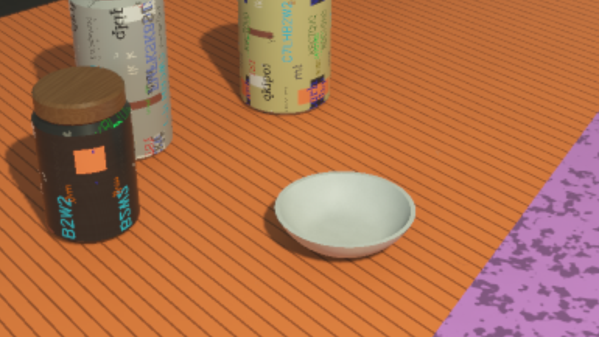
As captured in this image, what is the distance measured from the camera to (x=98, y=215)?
65.9cm

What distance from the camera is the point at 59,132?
628 mm

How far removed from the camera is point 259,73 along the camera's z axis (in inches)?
32.05

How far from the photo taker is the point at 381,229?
2.250ft

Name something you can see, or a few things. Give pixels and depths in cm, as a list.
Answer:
- can [285,36]: 79.1 cm
- bowl [344,213]: 70.3 cm
- jar [86,154]: 63.4 cm

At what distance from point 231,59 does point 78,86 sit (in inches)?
11.70

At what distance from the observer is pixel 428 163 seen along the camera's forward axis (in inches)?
30.21

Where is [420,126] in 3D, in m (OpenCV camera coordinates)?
(0.094, -0.033, 0.816)

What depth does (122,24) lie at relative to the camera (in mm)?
703

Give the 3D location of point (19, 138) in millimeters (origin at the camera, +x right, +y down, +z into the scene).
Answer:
(-223, -23, 799)

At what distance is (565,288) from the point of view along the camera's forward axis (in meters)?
0.642

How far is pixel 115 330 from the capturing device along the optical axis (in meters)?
0.601
